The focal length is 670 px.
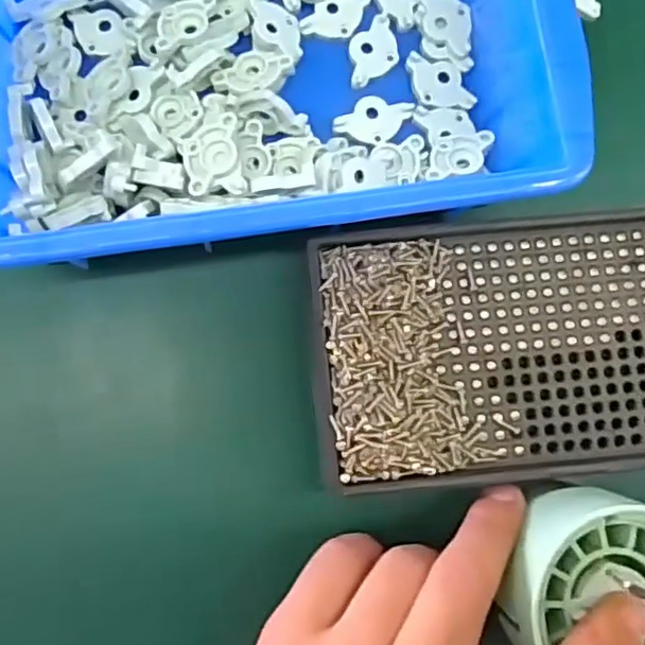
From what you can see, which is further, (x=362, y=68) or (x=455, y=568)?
(x=362, y=68)

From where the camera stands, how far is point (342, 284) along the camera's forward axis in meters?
0.23

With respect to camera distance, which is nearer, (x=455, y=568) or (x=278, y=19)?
(x=455, y=568)

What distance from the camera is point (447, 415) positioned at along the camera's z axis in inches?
9.55

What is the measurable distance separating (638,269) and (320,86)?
0.14m

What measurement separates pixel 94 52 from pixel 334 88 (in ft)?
0.31

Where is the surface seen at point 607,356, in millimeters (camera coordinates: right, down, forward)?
(103, 12, 254)

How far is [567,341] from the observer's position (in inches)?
9.96

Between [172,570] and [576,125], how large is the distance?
616mm

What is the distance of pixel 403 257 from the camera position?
0.24 m

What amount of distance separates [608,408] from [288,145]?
15.0 centimetres

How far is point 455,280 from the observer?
0.816 feet

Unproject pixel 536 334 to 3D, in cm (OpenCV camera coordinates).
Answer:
(7.7, 0.4, 25.1)

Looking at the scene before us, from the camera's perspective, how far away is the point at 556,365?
0.826 ft

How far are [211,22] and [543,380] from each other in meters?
0.18

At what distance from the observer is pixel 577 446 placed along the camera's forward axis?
25.1 centimetres

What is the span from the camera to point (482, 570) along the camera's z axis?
0.21 metres

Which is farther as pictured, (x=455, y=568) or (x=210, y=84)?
(x=210, y=84)

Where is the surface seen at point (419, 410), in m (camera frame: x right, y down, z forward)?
(0.033, 0.030, 0.239)

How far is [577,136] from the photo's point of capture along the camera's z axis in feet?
0.69
